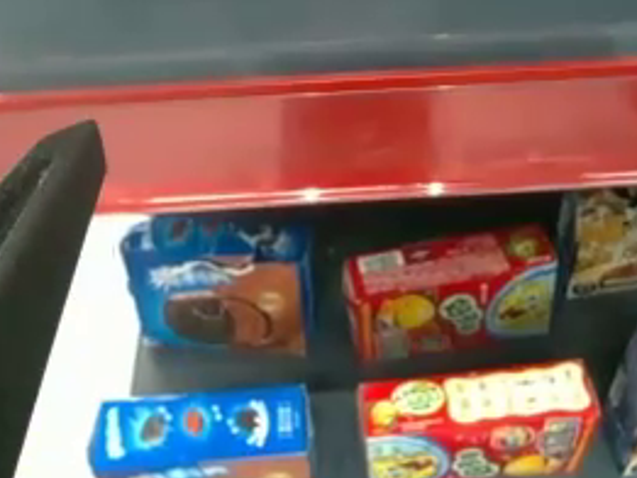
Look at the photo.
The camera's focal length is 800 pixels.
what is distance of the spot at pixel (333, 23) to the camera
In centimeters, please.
24 centimeters
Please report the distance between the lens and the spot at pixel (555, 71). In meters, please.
0.23 meters
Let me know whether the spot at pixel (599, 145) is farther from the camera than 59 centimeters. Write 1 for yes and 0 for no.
0
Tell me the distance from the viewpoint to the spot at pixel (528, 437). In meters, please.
0.49 meters
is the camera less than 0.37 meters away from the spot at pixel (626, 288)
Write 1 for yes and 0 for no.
0
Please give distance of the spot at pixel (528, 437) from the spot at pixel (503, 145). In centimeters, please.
30 centimeters
